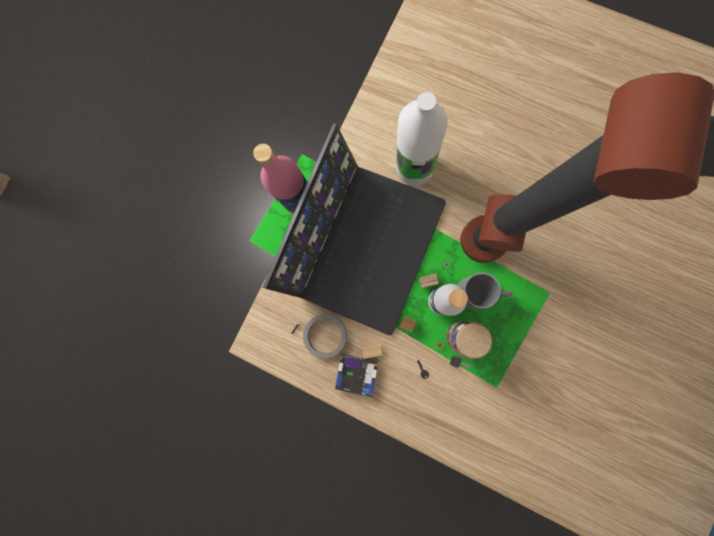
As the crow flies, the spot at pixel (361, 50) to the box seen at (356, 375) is 161 cm.
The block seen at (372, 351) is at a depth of 94 cm.
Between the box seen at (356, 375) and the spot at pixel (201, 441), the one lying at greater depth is the spot at pixel (201, 441).
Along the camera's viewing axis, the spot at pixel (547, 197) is 54 cm out.
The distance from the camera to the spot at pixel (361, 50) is 196 cm.
